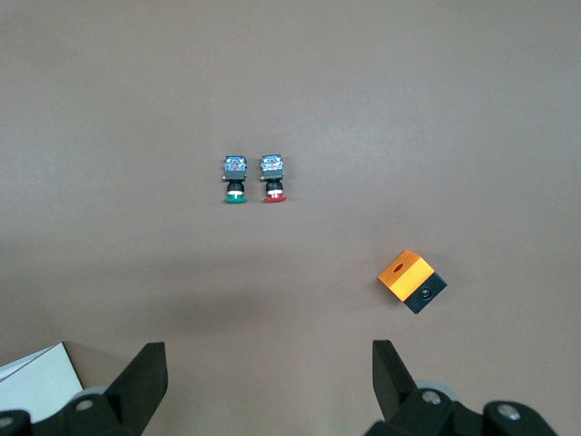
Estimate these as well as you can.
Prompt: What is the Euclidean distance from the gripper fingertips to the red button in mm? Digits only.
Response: 449

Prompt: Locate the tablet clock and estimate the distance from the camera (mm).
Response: Can't see any tablet clock.

